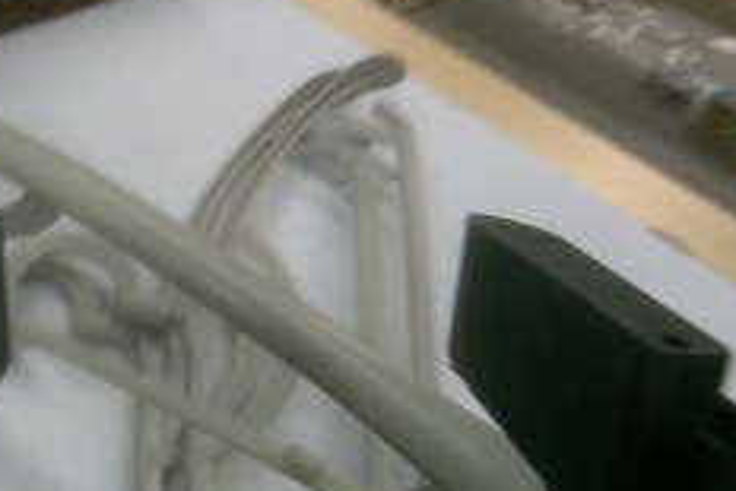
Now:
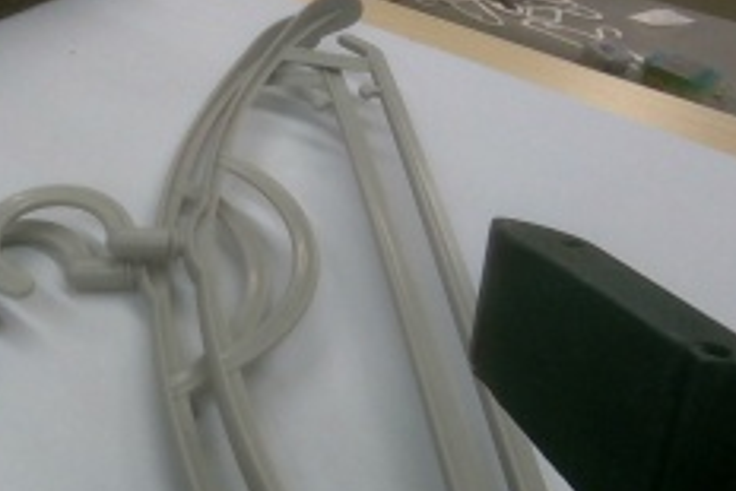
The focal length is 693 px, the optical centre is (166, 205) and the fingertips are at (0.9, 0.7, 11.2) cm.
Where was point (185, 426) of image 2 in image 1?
out of view
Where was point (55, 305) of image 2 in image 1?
[60, 352]
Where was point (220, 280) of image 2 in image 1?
[211, 354]
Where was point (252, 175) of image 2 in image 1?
[260, 248]
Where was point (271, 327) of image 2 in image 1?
[246, 419]
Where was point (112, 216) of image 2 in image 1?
[122, 275]
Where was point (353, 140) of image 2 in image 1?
[363, 217]
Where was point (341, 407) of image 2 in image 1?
out of view
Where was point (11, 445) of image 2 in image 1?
[3, 484]
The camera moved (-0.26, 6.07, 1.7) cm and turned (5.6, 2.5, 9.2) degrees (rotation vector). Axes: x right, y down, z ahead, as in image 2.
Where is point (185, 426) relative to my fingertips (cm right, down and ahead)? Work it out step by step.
Same point in image 1: out of view, so can't triangulate
Estimated depth ≈ 22.7 cm
Right of the camera = (x − centre x) × depth / focal length = (185 − 166) × 22.7 / 693 = 0.6 cm
Down from the camera = (y − centre y) × depth / focal length = (426 − 205) × 22.7 / 693 = 7.2 cm
Offset = (right, down, depth) − fingertips = (0.6, 7.2, 22.7) − (0.9, 0.7, 11.2) = (-0.3, 6.5, 11.5) cm
Between the fingers? no
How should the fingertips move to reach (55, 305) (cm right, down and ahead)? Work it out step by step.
Same point in image 1: (60, 352)
Lens distortion: small
Without the rotation = (60, 352) rotated by (-5.6, -2.5, -9.2) degrees = (57, 444)
Parallax in y = 444 − 305 = 139 px
Pixels from centre = 444 − 205 = 239 px
Depth = (focal length × move down − pixels from centre × move ahead) / parallax = (693 × 6.07 − 239 × 1.7) / 139 = (4206.51 − 406.3) / 139 = 3800.21 / 139 = 27.3 cm
Right of the camera = (x − centre x) × depth / focal length = (55 − 166) × 27.3 / 693 = -4.4 cm
Down from the camera = (y − centre y) × depth / focal length = (305 − 205) × 27.3 / 693 = 3.9 cm
Offset = (right, down, depth) − fingertips = (-4.4, 3.9, 27.3) − (0.9, 0.7, 11.2) = (-5.3, 3.2, 16.1) cm
Between the fingers? no
